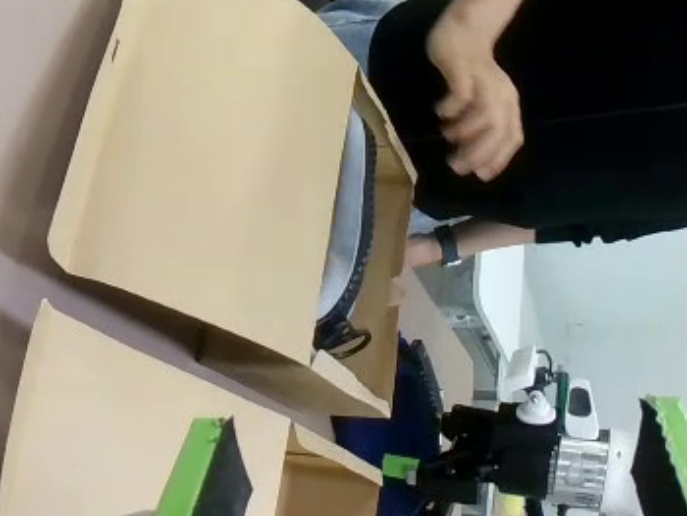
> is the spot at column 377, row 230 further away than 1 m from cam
no
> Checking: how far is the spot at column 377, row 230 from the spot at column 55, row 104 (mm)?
My estimate is 377 mm.
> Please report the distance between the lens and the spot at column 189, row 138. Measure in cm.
The camera is 40.2 cm from the spot at column 189, row 138.
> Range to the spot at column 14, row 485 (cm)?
The camera is 25.3 cm from the spot at column 14, row 485.
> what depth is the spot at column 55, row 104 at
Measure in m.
Maybe 0.355 m.
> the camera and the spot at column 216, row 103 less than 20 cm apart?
no
